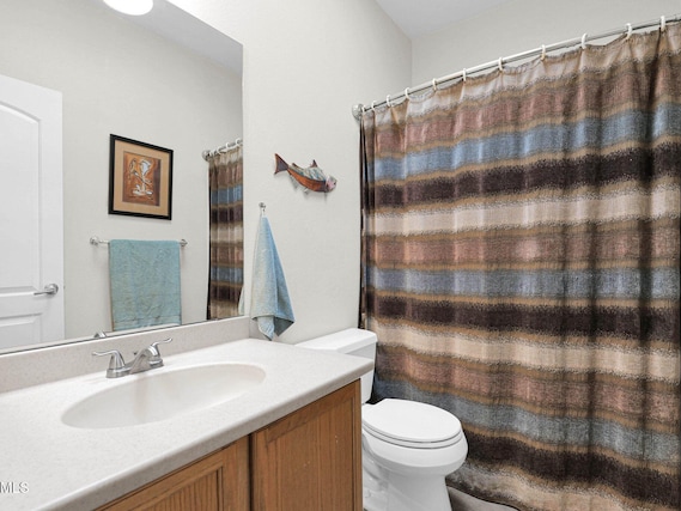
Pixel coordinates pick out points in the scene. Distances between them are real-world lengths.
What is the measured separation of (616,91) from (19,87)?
1.92 meters

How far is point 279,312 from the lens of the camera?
1411 millimetres

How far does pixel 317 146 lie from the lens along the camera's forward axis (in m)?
1.76

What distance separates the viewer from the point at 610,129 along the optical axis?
4.74 feet

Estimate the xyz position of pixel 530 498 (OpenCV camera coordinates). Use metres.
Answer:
(0.81, 1.04, 1.60)

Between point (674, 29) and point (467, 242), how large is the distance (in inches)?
40.0

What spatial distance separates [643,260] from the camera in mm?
1391

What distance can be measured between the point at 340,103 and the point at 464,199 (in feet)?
2.65

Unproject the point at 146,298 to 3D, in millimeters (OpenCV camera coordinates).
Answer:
(-612, 135, 1122)

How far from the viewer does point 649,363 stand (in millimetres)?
1380

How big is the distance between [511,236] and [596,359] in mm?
579

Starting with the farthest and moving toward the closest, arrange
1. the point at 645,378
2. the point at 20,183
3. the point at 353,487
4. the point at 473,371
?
the point at 473,371 > the point at 645,378 > the point at 353,487 > the point at 20,183

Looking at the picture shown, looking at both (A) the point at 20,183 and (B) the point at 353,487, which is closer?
(A) the point at 20,183

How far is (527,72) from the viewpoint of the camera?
1614 millimetres

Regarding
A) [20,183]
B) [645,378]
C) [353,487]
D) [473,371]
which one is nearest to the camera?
[20,183]

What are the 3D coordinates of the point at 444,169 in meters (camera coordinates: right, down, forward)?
(0.51, -0.42, 1.82)

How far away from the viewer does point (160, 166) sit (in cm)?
114

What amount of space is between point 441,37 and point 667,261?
189 centimetres

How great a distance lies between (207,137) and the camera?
1266mm

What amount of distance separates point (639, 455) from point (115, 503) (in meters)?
1.72

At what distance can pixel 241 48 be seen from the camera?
1.39 meters

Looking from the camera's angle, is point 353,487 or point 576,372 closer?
point 353,487

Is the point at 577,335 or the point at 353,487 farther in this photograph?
the point at 577,335
